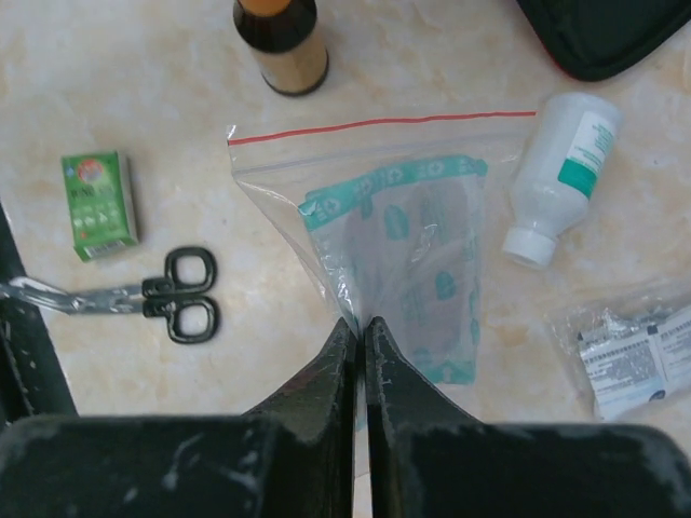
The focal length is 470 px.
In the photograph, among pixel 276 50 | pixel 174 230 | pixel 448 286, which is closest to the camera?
pixel 448 286

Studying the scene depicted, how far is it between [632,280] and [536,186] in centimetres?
9.8

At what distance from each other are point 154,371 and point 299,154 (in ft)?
0.55

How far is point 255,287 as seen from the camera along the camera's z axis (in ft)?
1.00

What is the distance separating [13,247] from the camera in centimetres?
32.2

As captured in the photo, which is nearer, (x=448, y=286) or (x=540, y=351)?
(x=448, y=286)

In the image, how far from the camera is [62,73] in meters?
0.33

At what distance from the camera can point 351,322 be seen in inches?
5.14

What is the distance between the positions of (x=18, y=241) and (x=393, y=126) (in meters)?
0.26

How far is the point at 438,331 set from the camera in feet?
0.52

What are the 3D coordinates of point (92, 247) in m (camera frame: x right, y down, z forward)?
(-0.156, -0.007, 0.298)

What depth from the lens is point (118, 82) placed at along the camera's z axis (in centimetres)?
32.3

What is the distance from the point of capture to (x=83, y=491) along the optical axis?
0.105 feet

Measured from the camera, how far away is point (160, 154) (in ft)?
1.04

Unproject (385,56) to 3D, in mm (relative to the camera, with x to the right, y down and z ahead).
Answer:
(27, -135, 310)

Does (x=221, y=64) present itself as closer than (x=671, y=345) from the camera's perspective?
No

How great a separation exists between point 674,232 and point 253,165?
10.94 inches

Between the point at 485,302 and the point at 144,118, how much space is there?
0.26m

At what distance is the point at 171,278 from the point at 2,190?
0.432ft

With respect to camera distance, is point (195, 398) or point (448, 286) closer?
point (448, 286)

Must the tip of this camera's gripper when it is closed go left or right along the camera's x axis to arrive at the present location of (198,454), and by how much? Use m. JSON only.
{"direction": "left", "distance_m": 0.016}

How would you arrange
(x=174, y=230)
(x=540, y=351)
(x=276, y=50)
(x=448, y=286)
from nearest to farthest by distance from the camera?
(x=448, y=286)
(x=276, y=50)
(x=540, y=351)
(x=174, y=230)

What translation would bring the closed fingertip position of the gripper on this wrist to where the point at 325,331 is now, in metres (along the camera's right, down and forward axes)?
(-0.018, 0.025, 0.152)

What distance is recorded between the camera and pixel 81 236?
0.972 feet

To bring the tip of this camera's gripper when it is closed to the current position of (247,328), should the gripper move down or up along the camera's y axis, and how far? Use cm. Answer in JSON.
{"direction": "down", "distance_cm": 2.3}

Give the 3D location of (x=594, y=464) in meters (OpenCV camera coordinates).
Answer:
(0.017, 0.014, 0.031)

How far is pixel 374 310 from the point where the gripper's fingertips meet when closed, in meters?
0.01
